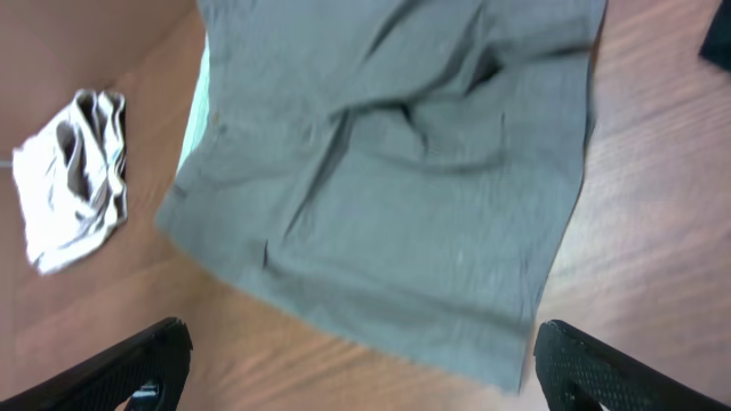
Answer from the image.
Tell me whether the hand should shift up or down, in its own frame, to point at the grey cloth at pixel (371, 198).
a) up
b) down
b

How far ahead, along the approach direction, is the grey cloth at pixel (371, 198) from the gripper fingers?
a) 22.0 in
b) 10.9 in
b

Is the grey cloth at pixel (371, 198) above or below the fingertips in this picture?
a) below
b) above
b

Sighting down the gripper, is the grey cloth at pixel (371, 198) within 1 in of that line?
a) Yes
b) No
b

